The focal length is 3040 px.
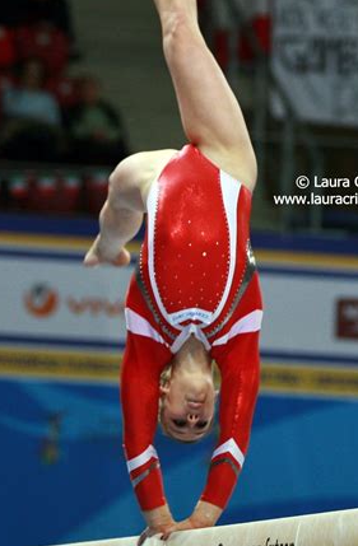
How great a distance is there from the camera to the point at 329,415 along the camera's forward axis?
17.5 metres

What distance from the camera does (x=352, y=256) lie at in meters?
17.5

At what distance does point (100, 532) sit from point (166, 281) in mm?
7541

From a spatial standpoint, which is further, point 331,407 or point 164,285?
point 331,407

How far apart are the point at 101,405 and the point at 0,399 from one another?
59 cm

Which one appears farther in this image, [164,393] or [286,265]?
[286,265]

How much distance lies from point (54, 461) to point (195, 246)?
758 centimetres

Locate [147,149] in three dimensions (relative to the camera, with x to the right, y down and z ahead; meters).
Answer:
(-0.19, -0.75, 18.54)

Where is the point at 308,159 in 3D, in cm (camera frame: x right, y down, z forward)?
(72, -63, 1690)

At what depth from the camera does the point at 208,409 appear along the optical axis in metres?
9.09

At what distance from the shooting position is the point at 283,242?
56.8ft

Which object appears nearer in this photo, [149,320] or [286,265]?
[149,320]

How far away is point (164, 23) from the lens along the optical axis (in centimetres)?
998

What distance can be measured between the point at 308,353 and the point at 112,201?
23.4ft

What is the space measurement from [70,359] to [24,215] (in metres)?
0.86

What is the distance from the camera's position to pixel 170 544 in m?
8.81

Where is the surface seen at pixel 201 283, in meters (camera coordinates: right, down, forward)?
(0.07, 0.03, 9.42)

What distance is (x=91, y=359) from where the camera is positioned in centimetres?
1712

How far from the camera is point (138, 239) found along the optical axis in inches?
685

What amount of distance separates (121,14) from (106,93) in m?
2.31

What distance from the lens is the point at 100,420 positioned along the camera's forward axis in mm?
17068
